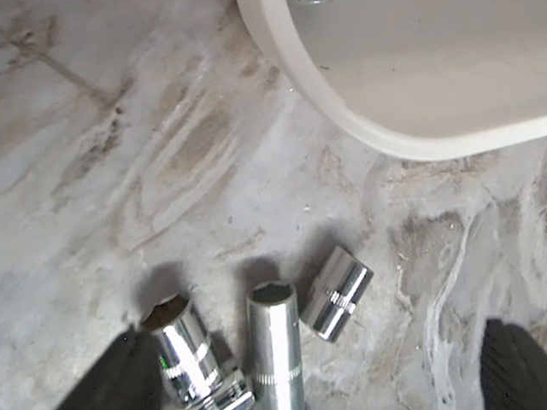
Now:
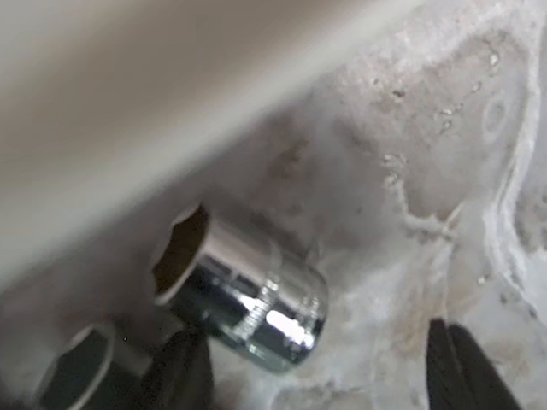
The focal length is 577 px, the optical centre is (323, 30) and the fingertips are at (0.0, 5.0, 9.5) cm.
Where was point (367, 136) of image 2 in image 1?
[397, 240]
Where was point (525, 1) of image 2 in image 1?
[469, 205]
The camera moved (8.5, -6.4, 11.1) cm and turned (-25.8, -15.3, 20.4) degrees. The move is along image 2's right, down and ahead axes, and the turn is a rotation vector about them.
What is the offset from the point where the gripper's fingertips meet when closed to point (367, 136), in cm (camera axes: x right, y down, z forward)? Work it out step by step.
In image 1: (397, 240)
Lens distortion: small
Corrected for the turn = (397, 240) rotated by (25.8, 15.3, -20.4) degrees = (581, -88)
Parallax in y = -88 - 136 = -224 px
Pixels from centre = -88 - 30 = -118 px
Depth = (focal length · move down - pixels from centre · move ahead) / parallax = (577 · (-6.4) - (-118) · 11.1) / (-224) = (-3692.8 - (-1309.8)) / (-224) = -2383 / (-224) = 10.6 cm
Right of the camera = (x - centre x) · depth / focal length = (367 - 323) · 10.6 / 577 = 0.8 cm
Down from the camera = (y - centre y) · depth / focal length = (136 - 30) · 10.6 / 577 = 1.9 cm
Offset = (right, down, depth) - fingertips = (0.8, 1.9, 10.6) - (0.0, 5.0, 9.5) = (0.8, -3.1, 1.1) cm
If I closed now, would that point be between the fingertips? no
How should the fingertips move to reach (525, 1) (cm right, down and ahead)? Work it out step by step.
In image 1: (469, 205)
Lens distortion: small, but non-square pixels can throw off triangulation
Estimated depth ≈ 9.7 cm
Right of the camera = (x - centre x) · depth / focal length = (525 - 323) · 9.7 / 577 = 3.4 cm
Down from the camera = (y - centre y) · depth / focal length = (1 - 30) · 9.7 / 577 = -0.5 cm
Offset = (right, down, depth) - fingertips = (3.4, -0.5, 9.7) - (0.0, 5.0, 9.5) = (3.4, -5.5, 0.2) cm
If I closed now, would that point be between the fingertips? no
